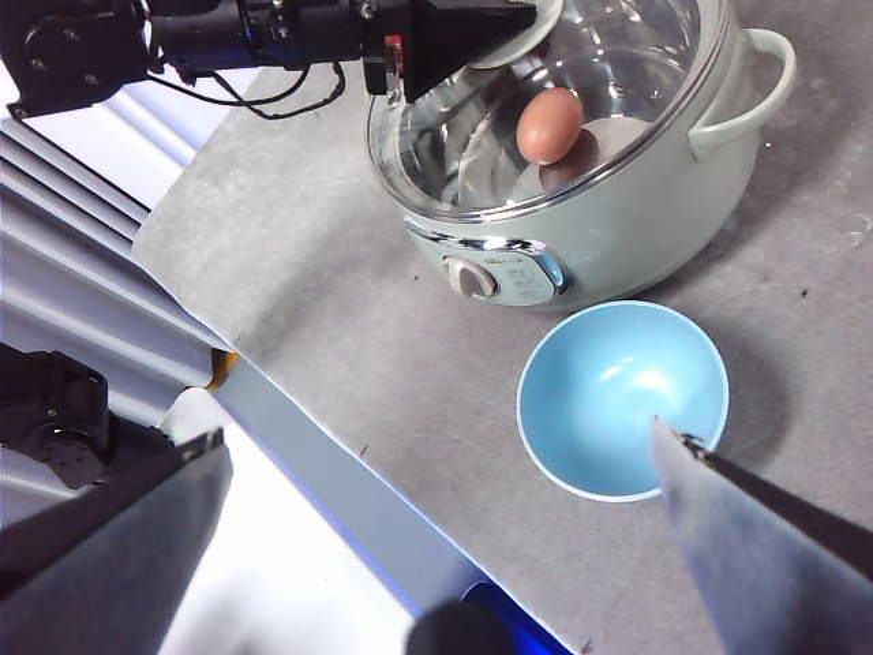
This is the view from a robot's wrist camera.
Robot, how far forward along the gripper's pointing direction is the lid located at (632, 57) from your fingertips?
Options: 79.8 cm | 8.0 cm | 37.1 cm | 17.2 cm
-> 37.1 cm
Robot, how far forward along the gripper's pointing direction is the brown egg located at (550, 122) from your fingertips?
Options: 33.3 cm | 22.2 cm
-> 33.3 cm
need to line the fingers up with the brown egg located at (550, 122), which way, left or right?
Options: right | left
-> right
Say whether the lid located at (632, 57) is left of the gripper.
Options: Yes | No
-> No
